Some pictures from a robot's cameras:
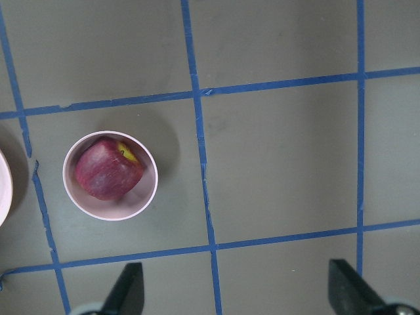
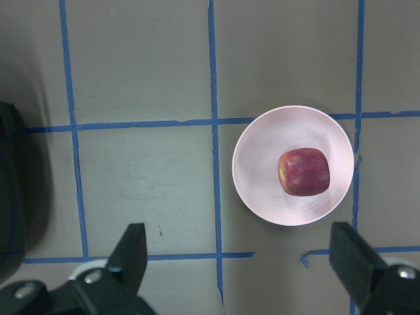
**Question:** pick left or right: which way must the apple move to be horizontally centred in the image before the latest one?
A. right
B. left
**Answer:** A

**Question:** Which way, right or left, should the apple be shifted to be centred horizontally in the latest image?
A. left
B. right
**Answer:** A

